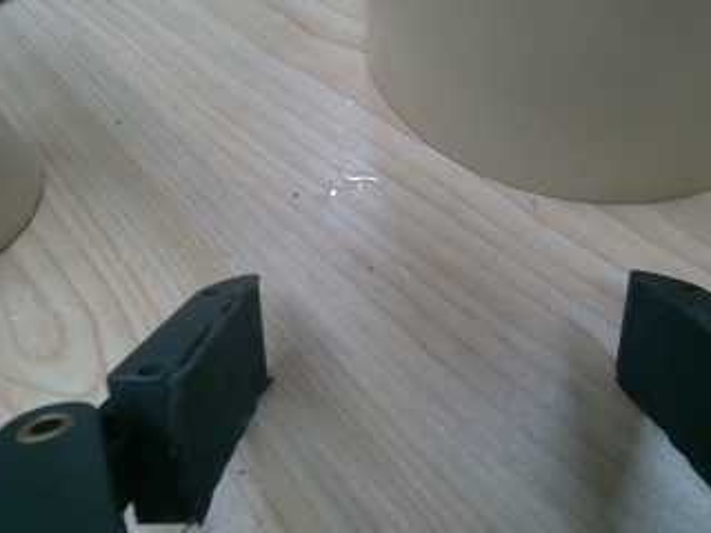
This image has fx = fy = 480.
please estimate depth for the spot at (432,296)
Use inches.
4.4 in
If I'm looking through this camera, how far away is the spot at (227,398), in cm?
7.6 cm
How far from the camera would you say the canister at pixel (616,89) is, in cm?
9.0 cm
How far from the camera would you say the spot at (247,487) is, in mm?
95 mm
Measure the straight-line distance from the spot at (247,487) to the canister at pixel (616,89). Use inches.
4.2 in
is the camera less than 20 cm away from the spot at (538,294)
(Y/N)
Y
